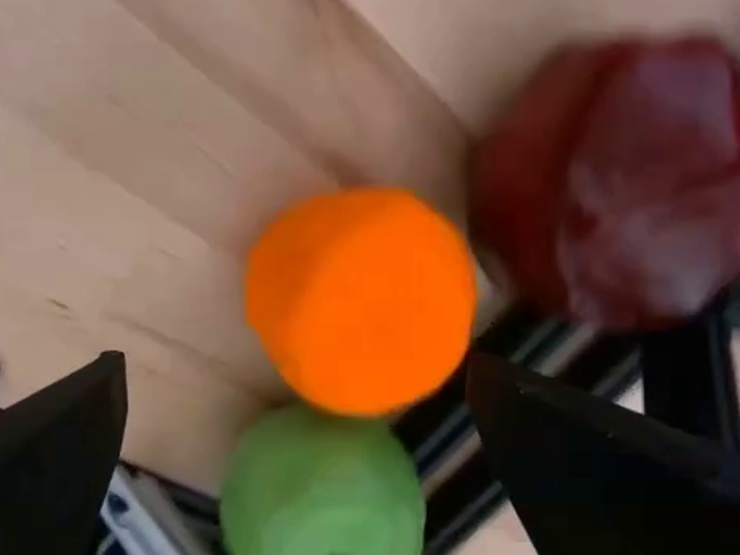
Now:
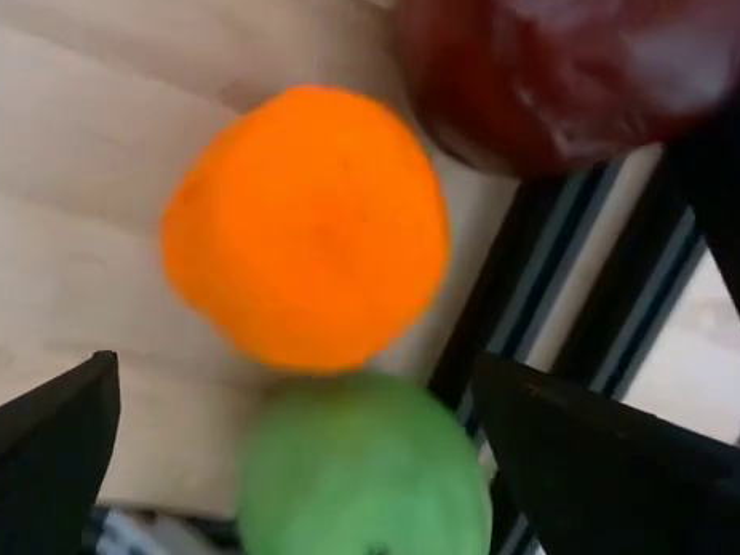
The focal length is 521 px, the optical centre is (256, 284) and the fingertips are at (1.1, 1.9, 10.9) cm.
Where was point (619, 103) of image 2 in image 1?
[624, 295]
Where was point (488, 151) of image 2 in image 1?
[516, 284]
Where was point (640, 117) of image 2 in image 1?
[634, 310]
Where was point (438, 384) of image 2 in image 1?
[400, 431]
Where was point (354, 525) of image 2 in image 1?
[322, 534]
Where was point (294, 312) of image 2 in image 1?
[343, 368]
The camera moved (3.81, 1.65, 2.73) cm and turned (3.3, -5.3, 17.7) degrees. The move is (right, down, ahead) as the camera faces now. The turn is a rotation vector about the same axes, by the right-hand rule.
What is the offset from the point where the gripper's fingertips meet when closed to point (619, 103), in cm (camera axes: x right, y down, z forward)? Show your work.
Match in image 1: (624, 295)
Lens distortion: small
With the camera's turn undone = (624, 295) rotated by (-3.3, 5.3, -17.7) degrees = (689, 198)
Parallax in y = 198 - 103 = 95 px
Pixels from centre = 198 - 284 = -86 px
Depth = (focal length * move down - pixels from centre * move ahead) / parallax = (521 * 1.65 - (-86) * 2.73) / 95 = (859.65 - (-234.78)) / 95 = 1094.43 / 95 = 11.5 cm
Right of the camera = (x - centre x) * depth / focal length = (619 - 256) * 11.5 / 521 = 8.0 cm
Down from the camera = (y - centre y) * depth / focal length = (103 - 284) * 11.5 / 521 = -4.0 cm
Offset = (right, down, depth) - fingertips = (8.0, -4.0, 11.5) - (1.1, 1.9, 10.9) = (6.9, -5.9, 0.6) cm
Would the fingertips close on that exact spot? no
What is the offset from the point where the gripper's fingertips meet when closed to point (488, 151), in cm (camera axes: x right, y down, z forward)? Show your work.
Match in image 1: (516, 284)
Lens distortion: small
With the camera's turn undone = (516, 284) rotated by (-3.3, 5.3, -17.7) degrees = (569, 224)
Parallax in x = 569 - 488 = 81 px
Pixels from centre = 569 - 256 = 313 px
Depth = (focal length * move right - pixels from centre * move ahead) / parallax = (521 * 3.81 - 313 * 2.73) / 81 = (1985.01 - 854.49) / 81 = 1130.52 / 81 = 14.0 cm
Right of the camera = (x - centre x) * depth / focal length = (488 - 256) * 14.0 / 521 = 6.2 cm
Down from the camera = (y - centre y) * depth / focal length = (151 - 284) * 14.0 / 521 = -3.6 cm
Offset = (right, down, depth) - fingertips = (6.2, -3.6, 14.0) - (1.1, 1.9, 10.9) = (5.1, -5.5, 3.1) cm
Would the fingertips close on that exact spot? no
